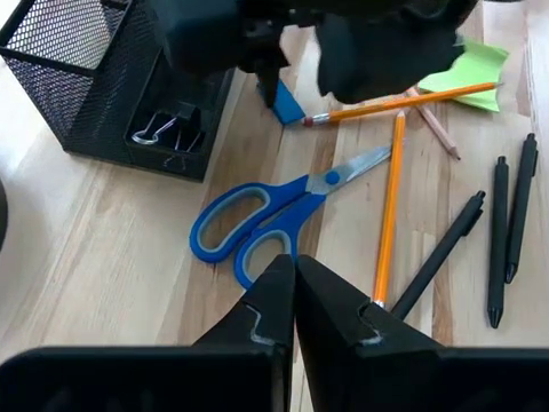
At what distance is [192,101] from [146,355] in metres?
0.28

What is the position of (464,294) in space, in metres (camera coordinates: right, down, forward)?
(0.135, 0.063, 0.265)

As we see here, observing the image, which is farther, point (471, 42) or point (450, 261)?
point (471, 42)

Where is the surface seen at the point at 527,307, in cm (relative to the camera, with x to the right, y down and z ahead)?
(18.2, 7.3, 26.7)

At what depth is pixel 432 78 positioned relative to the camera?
341mm

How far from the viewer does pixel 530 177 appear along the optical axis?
1.008 feet

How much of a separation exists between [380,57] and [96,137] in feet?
0.61

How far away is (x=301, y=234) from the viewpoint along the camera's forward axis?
10.50 inches

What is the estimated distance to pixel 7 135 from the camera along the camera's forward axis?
264 mm

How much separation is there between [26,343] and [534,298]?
341mm

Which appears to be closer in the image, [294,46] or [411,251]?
[411,251]

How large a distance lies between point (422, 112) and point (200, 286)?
0.24 meters

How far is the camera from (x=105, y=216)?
0.25 meters

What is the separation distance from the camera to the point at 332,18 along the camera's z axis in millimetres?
178

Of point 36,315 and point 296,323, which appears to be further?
point 36,315

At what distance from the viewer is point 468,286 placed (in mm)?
267

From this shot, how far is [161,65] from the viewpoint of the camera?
281mm

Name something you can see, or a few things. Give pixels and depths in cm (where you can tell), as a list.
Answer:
- binder clip (160, 124): 26.6 cm
- black mesh organizer (116, 79)
- blue-handled scissors (270, 214): 26.3 cm
